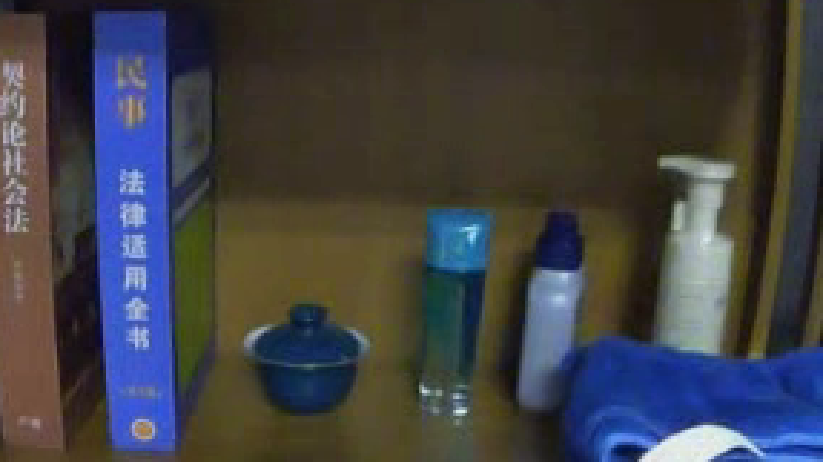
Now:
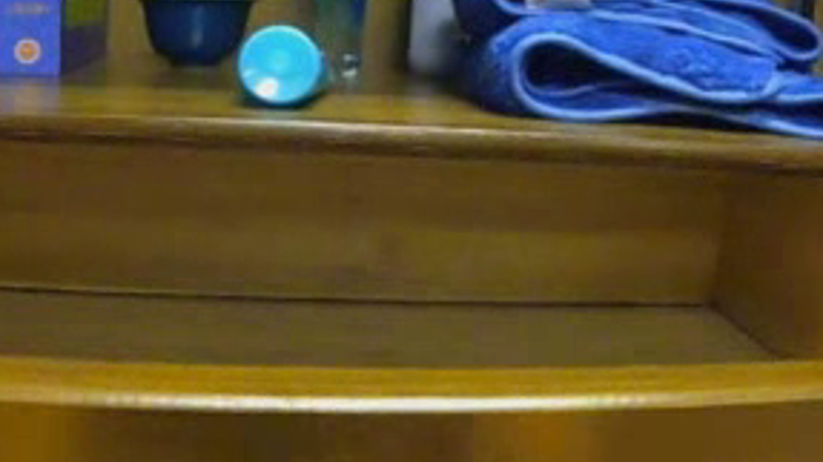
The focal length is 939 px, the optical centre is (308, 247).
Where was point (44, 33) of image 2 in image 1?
[158, 411]
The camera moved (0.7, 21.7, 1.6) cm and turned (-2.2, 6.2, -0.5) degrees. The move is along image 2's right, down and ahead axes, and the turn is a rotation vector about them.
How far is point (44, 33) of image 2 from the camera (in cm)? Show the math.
Same point in image 1: (158, 411)
Lens distortion: too large to triangulate
Depth by eye ≈ 49.0 cm
